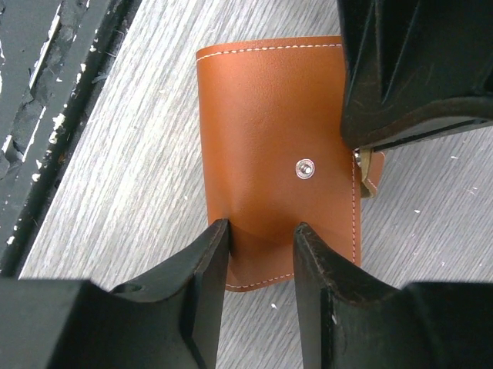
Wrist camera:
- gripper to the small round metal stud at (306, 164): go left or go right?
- right
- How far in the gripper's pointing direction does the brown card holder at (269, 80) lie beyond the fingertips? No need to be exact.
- 3 cm
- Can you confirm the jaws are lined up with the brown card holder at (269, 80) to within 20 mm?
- no
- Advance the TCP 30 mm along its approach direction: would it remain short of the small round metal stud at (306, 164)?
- no
